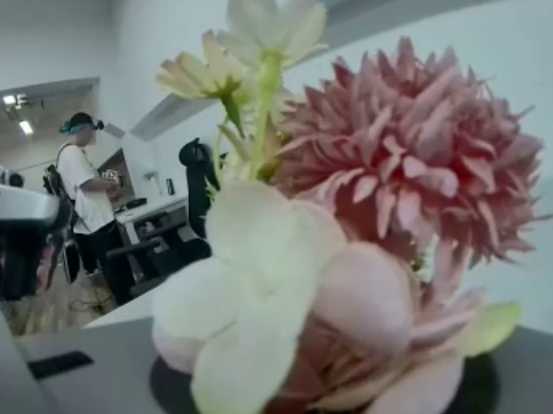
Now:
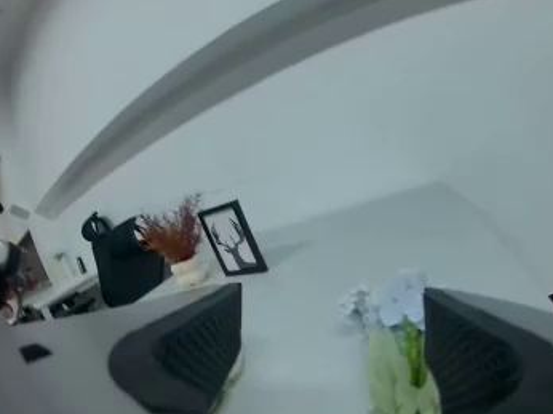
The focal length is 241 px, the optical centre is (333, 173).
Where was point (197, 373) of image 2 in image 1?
on the gripper
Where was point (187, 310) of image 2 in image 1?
on the gripper
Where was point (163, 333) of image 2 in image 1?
on the gripper
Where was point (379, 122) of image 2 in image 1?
[543, 95]
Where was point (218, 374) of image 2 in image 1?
on the gripper
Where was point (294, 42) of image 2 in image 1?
out of view
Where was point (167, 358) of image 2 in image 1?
on the gripper
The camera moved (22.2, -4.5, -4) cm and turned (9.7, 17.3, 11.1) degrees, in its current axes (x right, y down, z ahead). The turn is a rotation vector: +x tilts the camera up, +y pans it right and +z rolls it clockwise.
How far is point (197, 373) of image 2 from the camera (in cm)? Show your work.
Same point in image 1: it moves with the camera, so can't triangulate
Depth: about 5.4 cm
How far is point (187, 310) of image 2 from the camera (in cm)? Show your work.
Same point in image 1: it moves with the camera, so can't triangulate
Depth: about 5.8 cm
